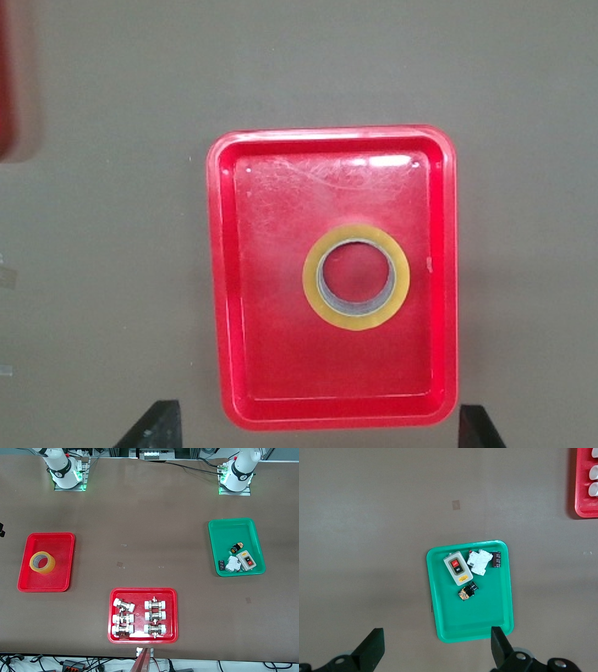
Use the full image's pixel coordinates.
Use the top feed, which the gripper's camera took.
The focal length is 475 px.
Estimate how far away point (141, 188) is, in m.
0.536
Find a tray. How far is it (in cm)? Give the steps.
Position in the image: (268, 365)
Edge pixels: (330, 129), (339, 427)
Size in pixels = √((339 − 330)² + (427 − 129)²) = 298 px
Real size ≈ 33.2 cm
Distance = focal length × real size / size in pixels = 475 × 33.2 / 298 = 52.9 cm
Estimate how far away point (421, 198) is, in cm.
53.7
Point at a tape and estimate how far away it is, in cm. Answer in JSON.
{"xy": [355, 276], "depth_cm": 54.7}
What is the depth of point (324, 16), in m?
0.517
